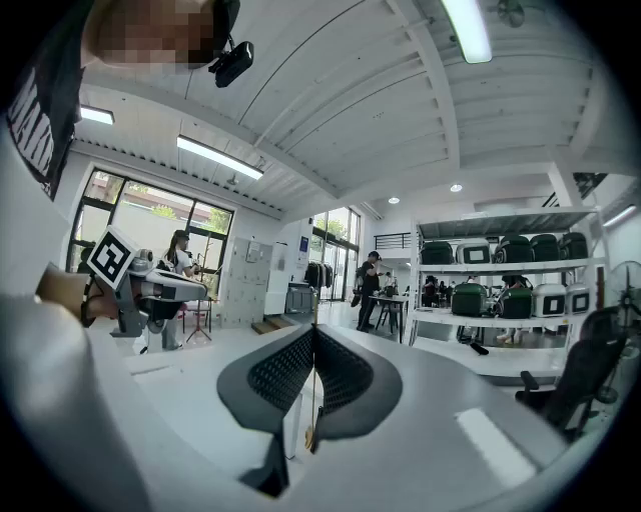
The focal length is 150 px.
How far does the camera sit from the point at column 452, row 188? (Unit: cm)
413.4cm

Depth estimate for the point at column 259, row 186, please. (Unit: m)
2.718m

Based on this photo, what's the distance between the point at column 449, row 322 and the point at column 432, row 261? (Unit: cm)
53.8cm

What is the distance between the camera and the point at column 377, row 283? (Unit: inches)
108.6in

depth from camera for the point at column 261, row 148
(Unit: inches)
60.9in

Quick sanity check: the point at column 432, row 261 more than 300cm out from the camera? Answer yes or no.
no

